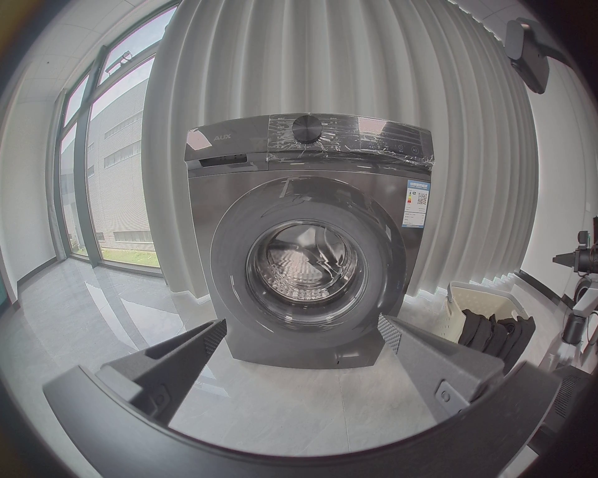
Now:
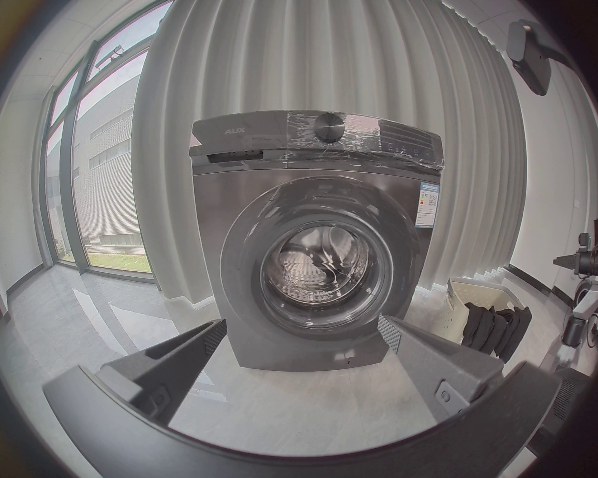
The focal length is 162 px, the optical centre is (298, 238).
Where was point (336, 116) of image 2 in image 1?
[315, 118]
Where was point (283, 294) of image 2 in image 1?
[274, 291]
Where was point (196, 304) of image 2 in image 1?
[200, 298]
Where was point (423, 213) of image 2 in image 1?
[411, 212]
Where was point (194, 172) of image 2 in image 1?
[189, 175]
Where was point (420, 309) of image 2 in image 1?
[422, 313]
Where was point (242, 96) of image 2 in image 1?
[242, 100]
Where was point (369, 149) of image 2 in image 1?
[348, 148]
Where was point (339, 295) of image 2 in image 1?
[328, 294]
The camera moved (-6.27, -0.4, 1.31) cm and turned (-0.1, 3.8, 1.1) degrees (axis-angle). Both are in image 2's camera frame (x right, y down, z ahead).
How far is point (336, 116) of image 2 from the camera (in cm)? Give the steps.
Match in image 1: (315, 118)
Lens distortion: too large to triangulate
Depth ≈ 26.2 cm
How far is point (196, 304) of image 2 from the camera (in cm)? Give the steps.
Match in image 1: (200, 298)
Lens distortion: too large to triangulate
Depth ≈ 86.4 cm
